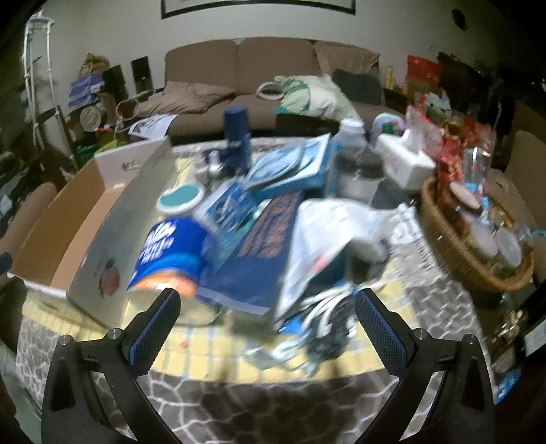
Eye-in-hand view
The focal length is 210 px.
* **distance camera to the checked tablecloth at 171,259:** no checked tablecloth visible
